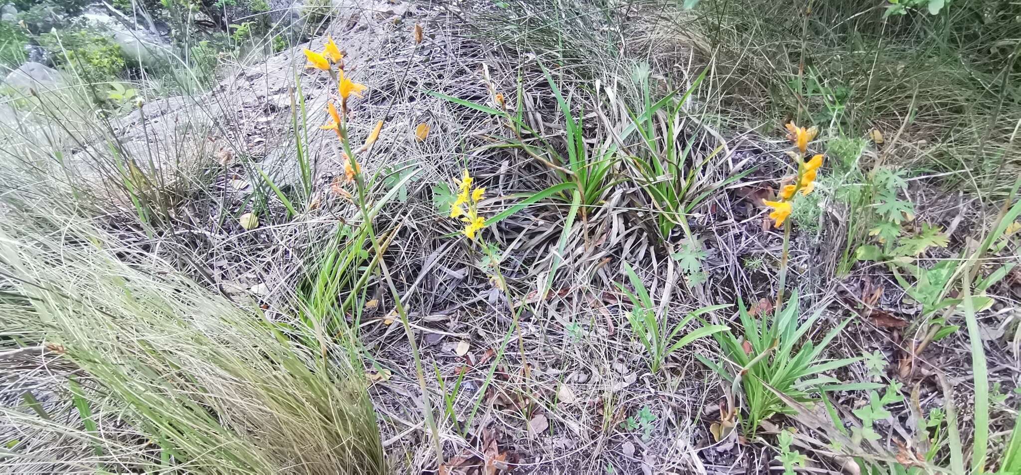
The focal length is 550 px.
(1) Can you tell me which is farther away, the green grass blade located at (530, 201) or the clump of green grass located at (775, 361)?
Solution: Farther: the green grass blade
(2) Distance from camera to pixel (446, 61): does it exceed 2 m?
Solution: No
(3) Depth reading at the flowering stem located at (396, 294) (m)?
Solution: I'd say 0.669 m.
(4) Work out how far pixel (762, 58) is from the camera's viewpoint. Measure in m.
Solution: Depth: 1.207 m.
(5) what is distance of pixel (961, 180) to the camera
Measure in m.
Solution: 1.001 m or so.
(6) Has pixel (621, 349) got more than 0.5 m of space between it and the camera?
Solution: Yes
